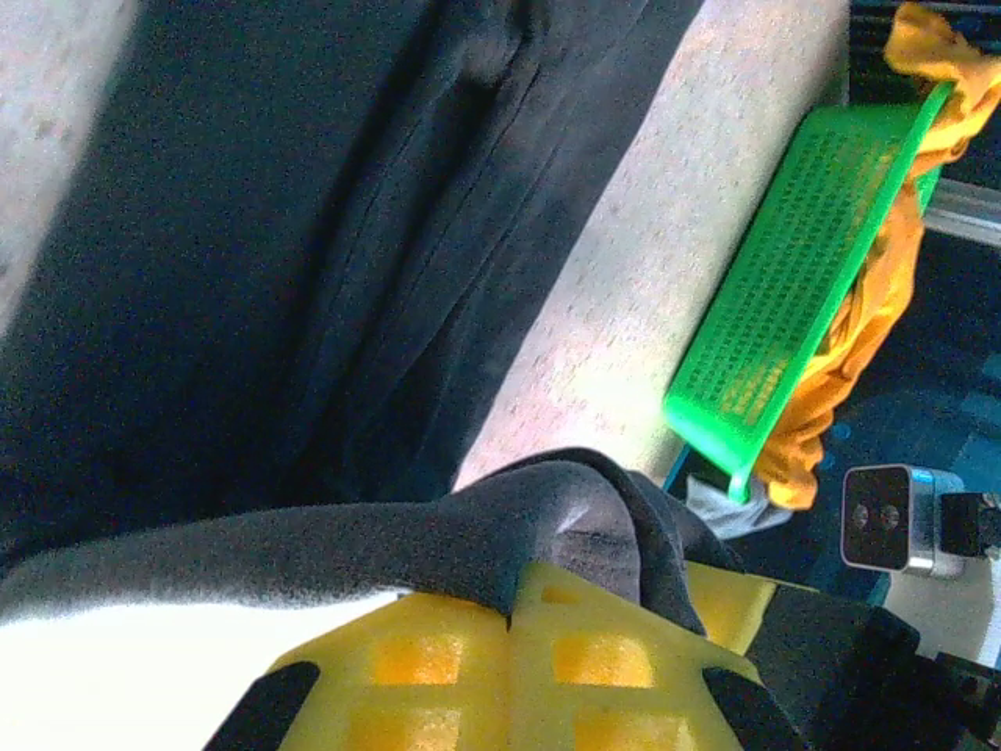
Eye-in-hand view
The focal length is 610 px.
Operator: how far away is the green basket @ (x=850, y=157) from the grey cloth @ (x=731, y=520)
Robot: 0.326 metres
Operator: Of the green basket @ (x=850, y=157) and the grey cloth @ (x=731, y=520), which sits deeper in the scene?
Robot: the grey cloth
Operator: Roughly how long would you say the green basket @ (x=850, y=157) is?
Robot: 0.308 metres
